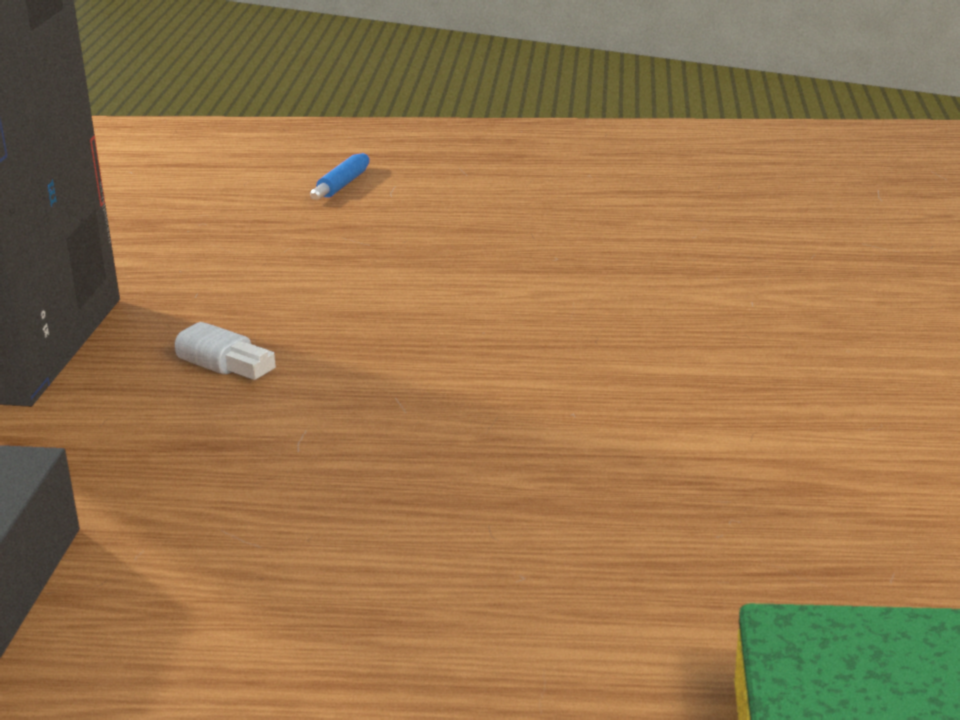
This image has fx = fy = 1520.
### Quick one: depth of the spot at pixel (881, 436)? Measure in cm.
53.4

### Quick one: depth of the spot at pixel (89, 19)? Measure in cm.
426.9

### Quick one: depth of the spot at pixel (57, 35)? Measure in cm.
57.3

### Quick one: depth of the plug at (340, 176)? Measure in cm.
74.4

